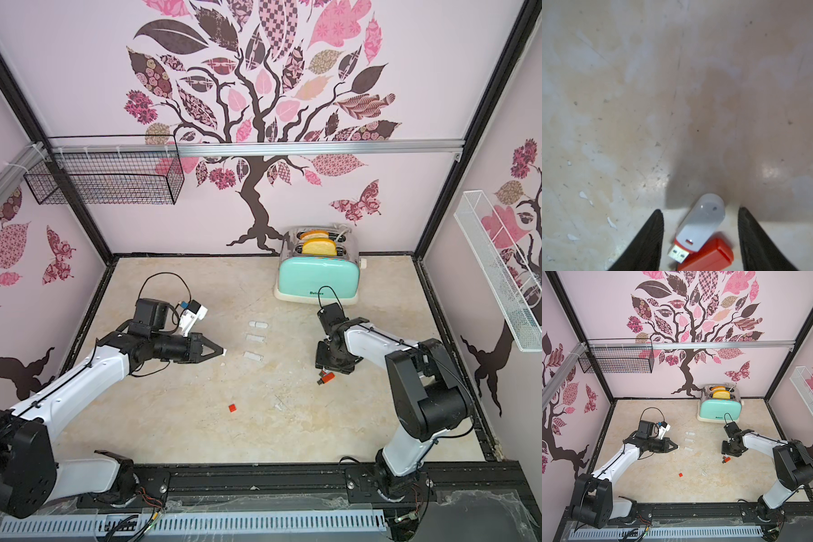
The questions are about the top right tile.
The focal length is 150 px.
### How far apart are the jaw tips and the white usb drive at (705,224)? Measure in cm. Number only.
0.9

